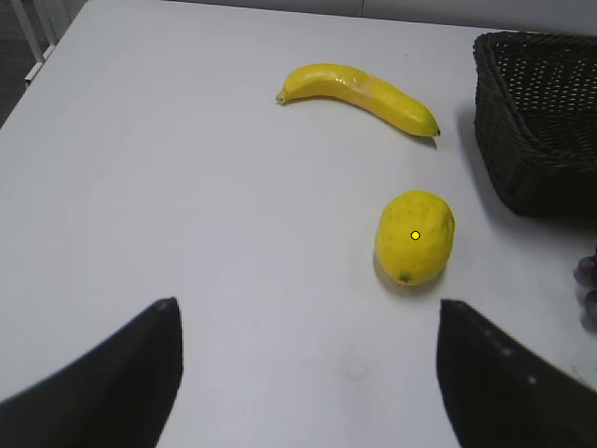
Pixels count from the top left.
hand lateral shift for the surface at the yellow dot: right 89 mm
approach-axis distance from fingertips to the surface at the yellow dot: 232 mm
